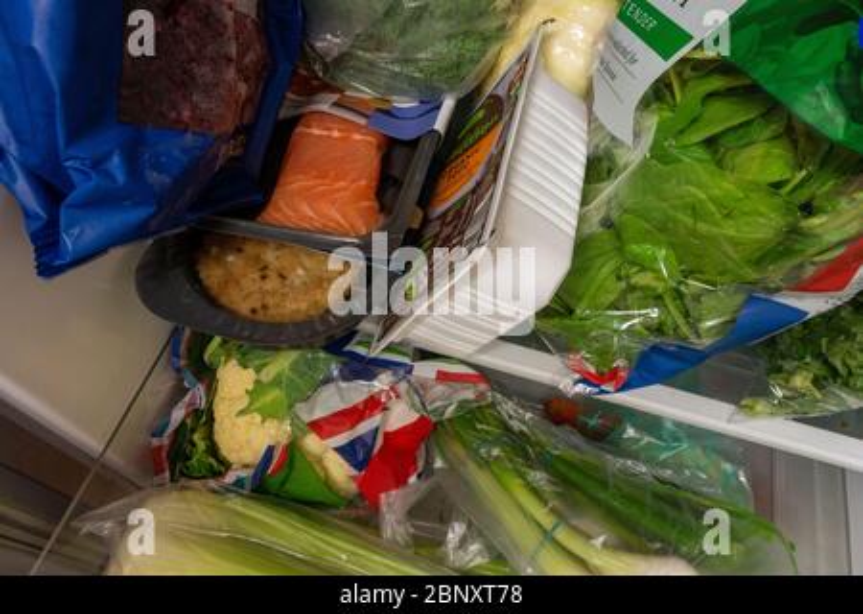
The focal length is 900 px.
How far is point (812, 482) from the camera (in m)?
0.713
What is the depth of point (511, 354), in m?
0.634
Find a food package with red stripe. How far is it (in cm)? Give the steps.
Position in the image: (302, 423)
Edges: (156, 430), (486, 388)
Size in the image = √((486 − 156)² + (430 − 388)²) = 333 px
Real size ≈ 23.3 cm
Distance = focal length × real size / size in the image = 900 × 23.3 / 333 = 63.0 cm
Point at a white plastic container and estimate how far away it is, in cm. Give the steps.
Position in the image: (514, 229)
Edges: (457, 355), (572, 94)
Size in the image = √((572 − 457)² + (355 − 94)²) = 285 px
Real size ≈ 16.2 cm
Distance = focal length × real size / size in the image = 900 × 16.2 / 285 = 51.2 cm
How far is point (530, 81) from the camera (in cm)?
51.9
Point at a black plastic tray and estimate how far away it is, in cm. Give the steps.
Position in the image: (390, 198)
Edges: (196, 227), (424, 181)
Size in the image = √((424 − 196)² + (227 − 181)²) = 233 px
Real size ≈ 15.0 cm
Distance = focal length × real size / size in the image = 900 × 15.0 / 233 = 57.9 cm
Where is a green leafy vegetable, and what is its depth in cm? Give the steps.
Position in the image: (589, 505)
Edges: (436, 444), (793, 570)
Size in the image = √((793 − 436)² + (570 − 444)²) = 379 px
Real size ≈ 24.6 cm
Distance = focal length × real size / size in the image = 900 × 24.6 / 379 = 58.4 cm
